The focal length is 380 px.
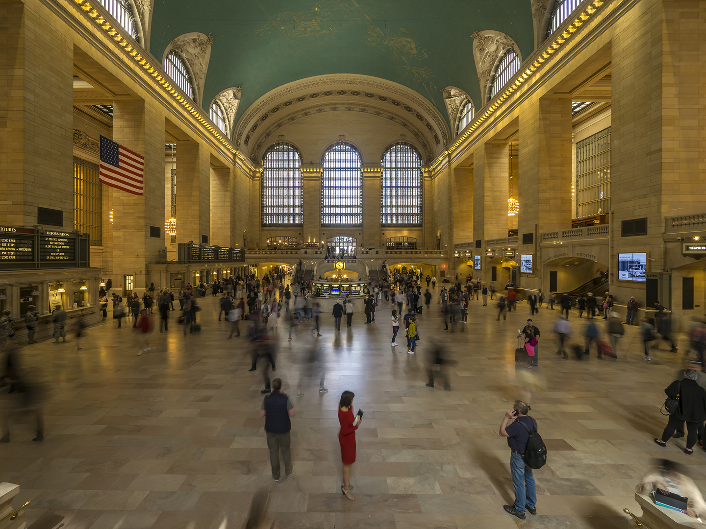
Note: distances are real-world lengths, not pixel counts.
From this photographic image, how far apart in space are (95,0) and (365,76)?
26653 millimetres

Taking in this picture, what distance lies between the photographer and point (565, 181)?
2111 centimetres

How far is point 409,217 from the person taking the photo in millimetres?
48856

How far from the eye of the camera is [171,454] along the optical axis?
14.7 ft

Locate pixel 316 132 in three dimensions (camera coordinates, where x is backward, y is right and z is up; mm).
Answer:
(-45967, -4374, 15818)

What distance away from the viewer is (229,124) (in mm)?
34796

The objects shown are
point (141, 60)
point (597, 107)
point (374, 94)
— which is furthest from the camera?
point (374, 94)

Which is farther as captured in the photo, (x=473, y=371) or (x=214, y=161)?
(x=214, y=161)

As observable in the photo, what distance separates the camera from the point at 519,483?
11.5ft

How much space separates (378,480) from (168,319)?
1286 centimetres

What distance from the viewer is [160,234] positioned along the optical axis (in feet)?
71.4

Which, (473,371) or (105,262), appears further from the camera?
(105,262)

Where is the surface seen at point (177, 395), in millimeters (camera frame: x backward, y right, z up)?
(-6405, -2981, -2212)

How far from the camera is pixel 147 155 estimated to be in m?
20.4

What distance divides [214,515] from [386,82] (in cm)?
4042

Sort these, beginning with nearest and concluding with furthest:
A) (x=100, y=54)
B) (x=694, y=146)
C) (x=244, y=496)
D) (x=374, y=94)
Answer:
(x=244, y=496) < (x=694, y=146) < (x=100, y=54) < (x=374, y=94)

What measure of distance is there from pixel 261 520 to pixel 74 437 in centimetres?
373

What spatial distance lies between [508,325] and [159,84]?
22.1 m

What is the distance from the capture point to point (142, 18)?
63.7 ft

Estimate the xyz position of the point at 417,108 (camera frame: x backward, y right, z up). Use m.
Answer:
(-40.43, 6.67, 16.24)

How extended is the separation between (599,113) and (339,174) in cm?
2773

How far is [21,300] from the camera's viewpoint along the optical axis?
10.3 m

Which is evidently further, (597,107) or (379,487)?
(597,107)
